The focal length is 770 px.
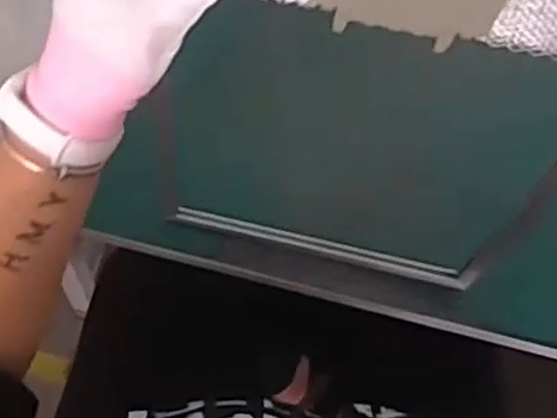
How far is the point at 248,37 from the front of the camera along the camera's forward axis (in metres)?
0.758

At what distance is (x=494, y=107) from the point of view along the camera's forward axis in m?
0.723

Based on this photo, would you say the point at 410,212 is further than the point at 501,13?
Yes

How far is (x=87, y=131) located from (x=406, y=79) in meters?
0.425

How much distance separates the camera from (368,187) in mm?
766

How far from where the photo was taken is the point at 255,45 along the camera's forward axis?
759 mm

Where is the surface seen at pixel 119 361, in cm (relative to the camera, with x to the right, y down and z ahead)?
(-16.9, 16.2, 81.3)

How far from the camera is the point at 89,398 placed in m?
0.798

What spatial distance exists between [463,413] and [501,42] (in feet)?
1.605

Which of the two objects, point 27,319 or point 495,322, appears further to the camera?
point 495,322

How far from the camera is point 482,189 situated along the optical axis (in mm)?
736

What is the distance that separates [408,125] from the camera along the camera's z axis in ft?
2.466

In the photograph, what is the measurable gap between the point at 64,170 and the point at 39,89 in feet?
0.144

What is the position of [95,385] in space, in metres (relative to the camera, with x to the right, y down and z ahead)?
(-0.192, 0.186, 0.802)

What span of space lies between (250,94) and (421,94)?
6.45 inches

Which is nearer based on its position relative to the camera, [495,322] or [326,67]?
[495,322]

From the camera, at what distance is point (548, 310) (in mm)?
637

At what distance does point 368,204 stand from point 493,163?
12.1 cm

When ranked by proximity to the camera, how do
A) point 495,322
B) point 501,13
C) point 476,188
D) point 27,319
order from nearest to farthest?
point 501,13 → point 27,319 → point 495,322 → point 476,188

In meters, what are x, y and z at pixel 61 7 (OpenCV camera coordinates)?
(-0.104, -0.097, 0.365)

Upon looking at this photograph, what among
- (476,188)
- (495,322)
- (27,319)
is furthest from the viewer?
(476,188)

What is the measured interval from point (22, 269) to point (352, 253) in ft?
1.057

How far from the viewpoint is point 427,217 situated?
0.753 meters
